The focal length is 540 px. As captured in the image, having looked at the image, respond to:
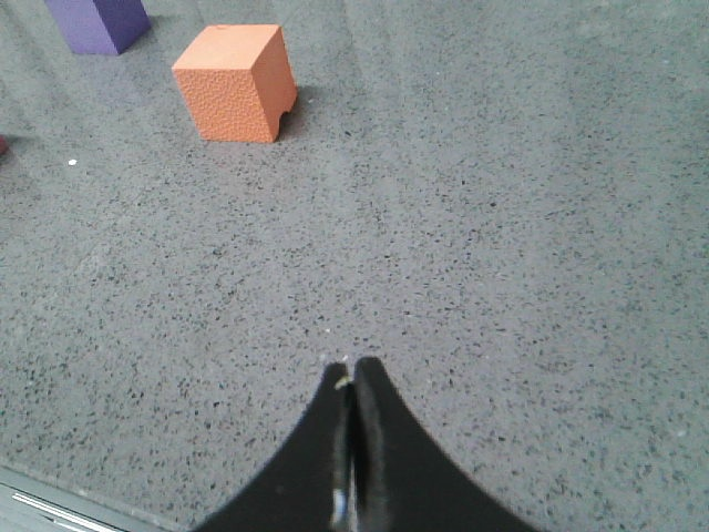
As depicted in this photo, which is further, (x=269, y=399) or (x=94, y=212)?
(x=94, y=212)

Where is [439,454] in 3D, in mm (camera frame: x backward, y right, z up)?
(-78, 12, -29)

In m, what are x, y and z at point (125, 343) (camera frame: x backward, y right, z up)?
(-0.283, -0.121, -0.046)

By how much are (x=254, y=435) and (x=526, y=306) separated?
0.446 feet

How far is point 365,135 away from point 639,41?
0.208 metres

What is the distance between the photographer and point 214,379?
0.843ft

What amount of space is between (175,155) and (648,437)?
0.343m

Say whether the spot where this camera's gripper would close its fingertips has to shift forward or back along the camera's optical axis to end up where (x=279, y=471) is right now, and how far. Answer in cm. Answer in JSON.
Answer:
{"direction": "back", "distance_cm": 4.3}

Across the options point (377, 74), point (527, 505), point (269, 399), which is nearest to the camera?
point (527, 505)

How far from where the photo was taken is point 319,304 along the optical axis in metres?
0.277

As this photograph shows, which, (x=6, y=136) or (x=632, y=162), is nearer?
(x=632, y=162)

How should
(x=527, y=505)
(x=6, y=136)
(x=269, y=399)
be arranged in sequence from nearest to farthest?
(x=527, y=505) < (x=269, y=399) < (x=6, y=136)

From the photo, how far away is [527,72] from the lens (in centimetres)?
38.9

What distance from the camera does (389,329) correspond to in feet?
0.848

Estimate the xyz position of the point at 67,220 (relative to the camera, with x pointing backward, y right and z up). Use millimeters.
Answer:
(-370, -197, 23)

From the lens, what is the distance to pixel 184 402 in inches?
9.88

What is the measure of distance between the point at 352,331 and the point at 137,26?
463 mm

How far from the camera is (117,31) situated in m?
0.537

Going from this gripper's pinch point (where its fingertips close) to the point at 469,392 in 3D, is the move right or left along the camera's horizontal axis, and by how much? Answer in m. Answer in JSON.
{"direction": "right", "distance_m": 0.046}

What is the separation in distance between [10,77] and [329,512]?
648mm

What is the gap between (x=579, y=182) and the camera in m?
0.304

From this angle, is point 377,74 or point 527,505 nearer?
point 527,505

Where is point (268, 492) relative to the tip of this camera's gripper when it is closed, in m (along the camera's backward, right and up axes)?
(0.048, -0.012, 0.002)

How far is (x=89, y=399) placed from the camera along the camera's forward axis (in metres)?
0.263

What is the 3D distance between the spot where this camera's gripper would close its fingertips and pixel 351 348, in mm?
138

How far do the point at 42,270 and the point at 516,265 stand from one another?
282mm

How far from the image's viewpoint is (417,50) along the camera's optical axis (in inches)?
17.40
